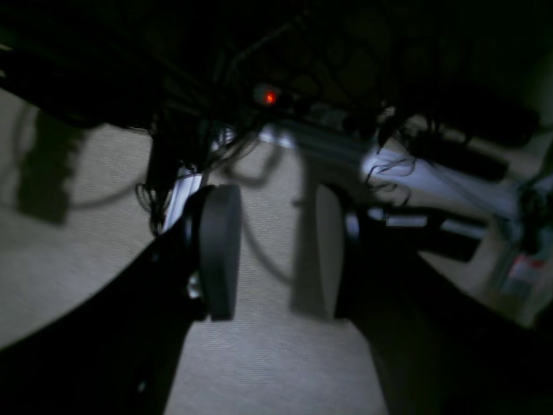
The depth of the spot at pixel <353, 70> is 29.5 inches.
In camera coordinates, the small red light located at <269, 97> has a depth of 29.9 inches.
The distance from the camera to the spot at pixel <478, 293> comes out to 30.5 inches.
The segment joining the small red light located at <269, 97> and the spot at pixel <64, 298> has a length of 33.1 inches.
